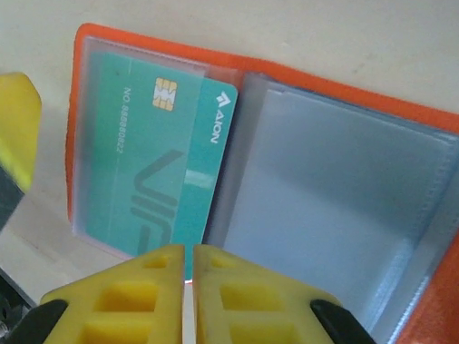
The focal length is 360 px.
**Question:** For the next grasp on the card holder seen at [91, 38], shift left or shift right?
(A) left (B) right
**Answer:** A

**Question:** For the next grasp on the teal-green chip card seen at [154, 162], shift left or shift right?
(A) left (B) right
**Answer:** A

**Question:** What is the distance between the camera and the teal-green chip card seen at [154, 162]?
(A) 147mm (B) 73mm (C) 209mm (D) 103mm
**Answer:** A

